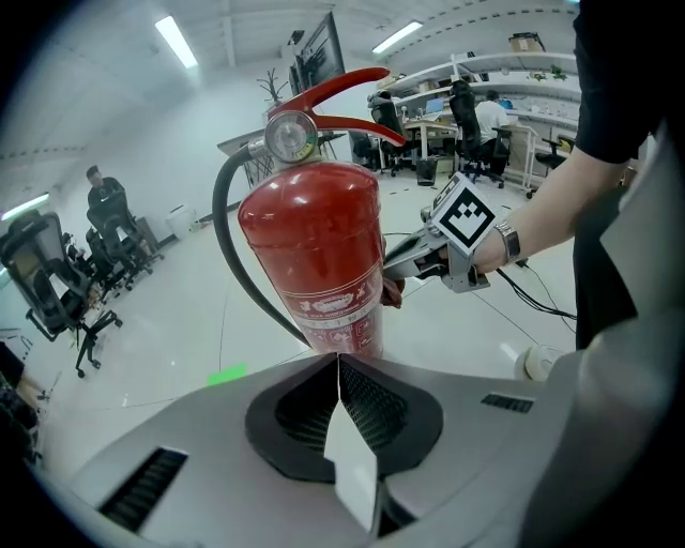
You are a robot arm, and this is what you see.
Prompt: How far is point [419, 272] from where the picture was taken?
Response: roughly 0.217 meters

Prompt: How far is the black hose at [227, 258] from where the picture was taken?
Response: roughly 0.154 meters

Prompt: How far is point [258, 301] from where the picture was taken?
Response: roughly 0.203 meters

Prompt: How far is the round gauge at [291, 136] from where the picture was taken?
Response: roughly 0.090 meters

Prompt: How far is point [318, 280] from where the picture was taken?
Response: roughly 0.123 meters

